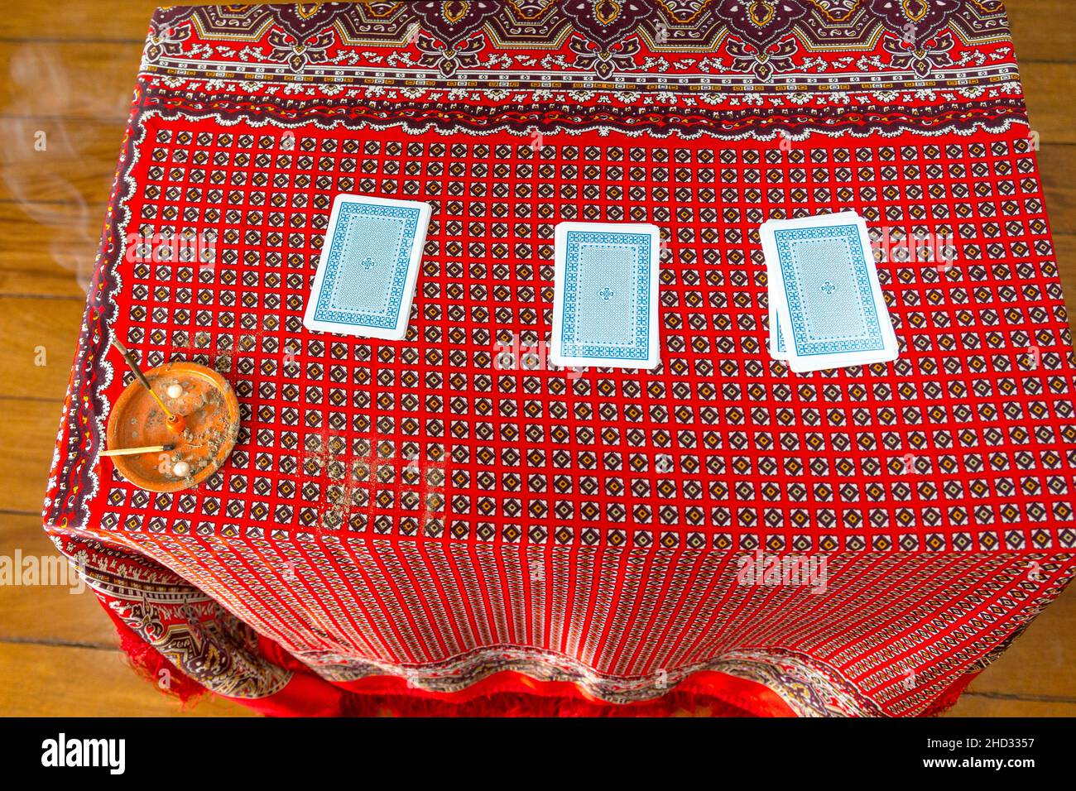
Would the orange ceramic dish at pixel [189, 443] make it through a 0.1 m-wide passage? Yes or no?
Yes
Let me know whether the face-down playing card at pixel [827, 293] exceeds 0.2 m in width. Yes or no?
No
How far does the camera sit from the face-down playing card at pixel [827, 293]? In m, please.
0.609
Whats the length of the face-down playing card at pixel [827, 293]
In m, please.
0.093
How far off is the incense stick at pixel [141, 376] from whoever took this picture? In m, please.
0.567
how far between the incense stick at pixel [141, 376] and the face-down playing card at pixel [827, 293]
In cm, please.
40.1
